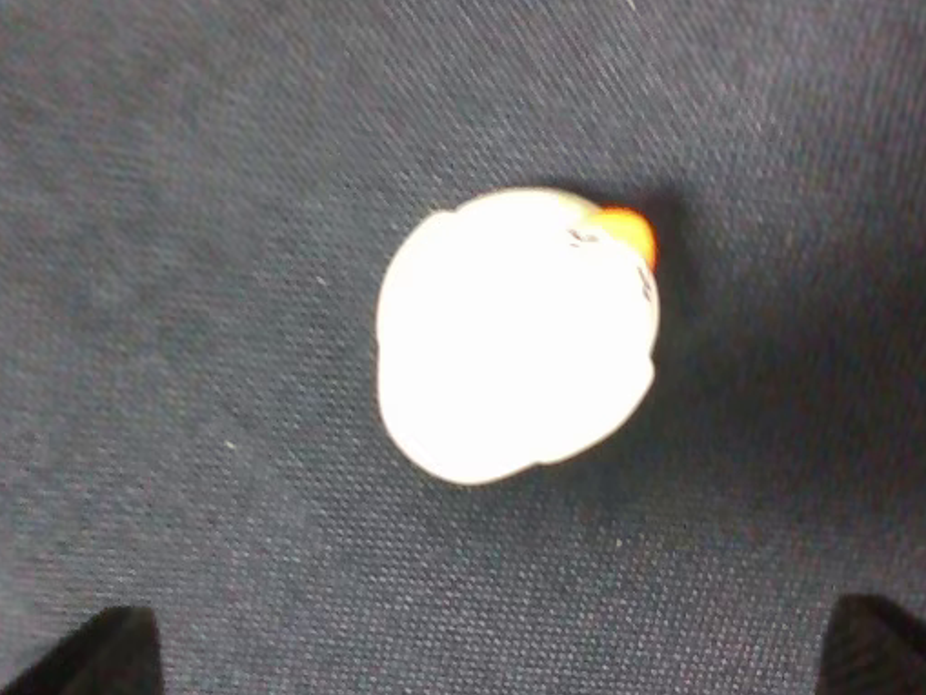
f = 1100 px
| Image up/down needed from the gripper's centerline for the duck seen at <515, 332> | up |
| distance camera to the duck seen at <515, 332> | 15.9 centimeters |
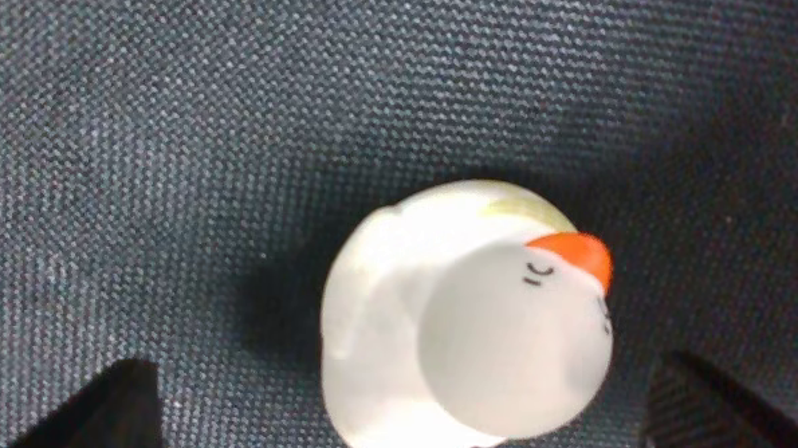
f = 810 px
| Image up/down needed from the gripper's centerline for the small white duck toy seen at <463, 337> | up |
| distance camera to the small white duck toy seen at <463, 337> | 11.2 centimeters |
